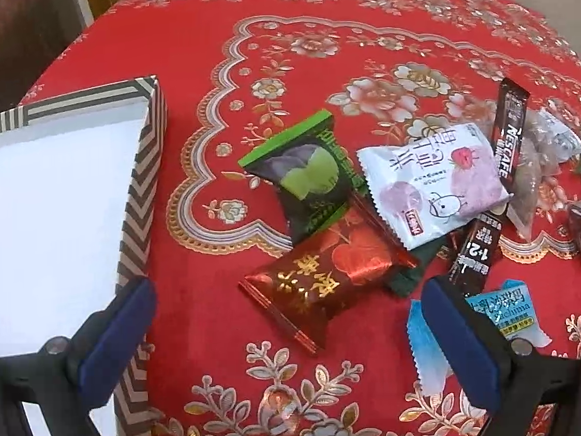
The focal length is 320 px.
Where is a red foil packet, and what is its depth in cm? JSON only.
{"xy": [323, 276], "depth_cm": 13.4}
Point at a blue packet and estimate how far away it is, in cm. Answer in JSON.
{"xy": [509, 307], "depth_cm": 12.6}
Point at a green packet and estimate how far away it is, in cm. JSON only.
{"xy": [314, 176], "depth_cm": 15.8}
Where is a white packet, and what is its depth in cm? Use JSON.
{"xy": [432, 185], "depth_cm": 15.3}
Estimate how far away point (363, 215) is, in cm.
15.6
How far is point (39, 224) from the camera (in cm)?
16.5
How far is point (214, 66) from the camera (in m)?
0.265
